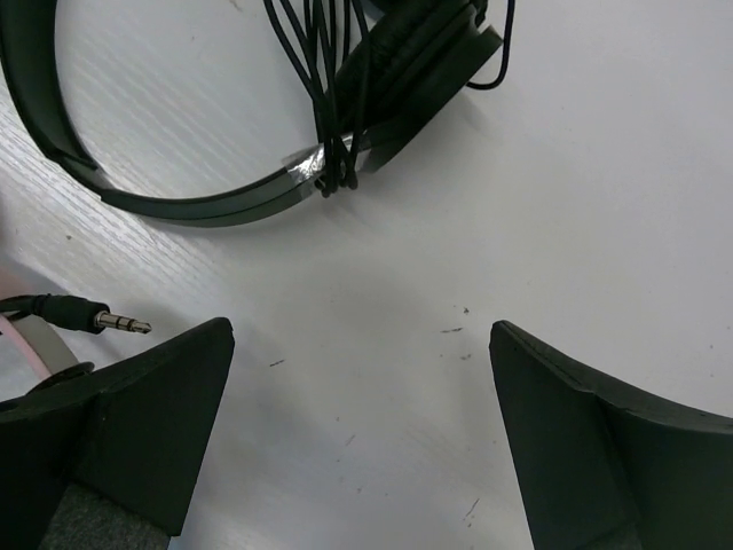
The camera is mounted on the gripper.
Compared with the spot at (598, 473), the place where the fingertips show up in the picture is higher.
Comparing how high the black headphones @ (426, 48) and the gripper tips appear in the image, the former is higher.
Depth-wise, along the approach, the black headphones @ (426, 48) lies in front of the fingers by 62 millimetres.
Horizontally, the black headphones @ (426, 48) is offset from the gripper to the right.
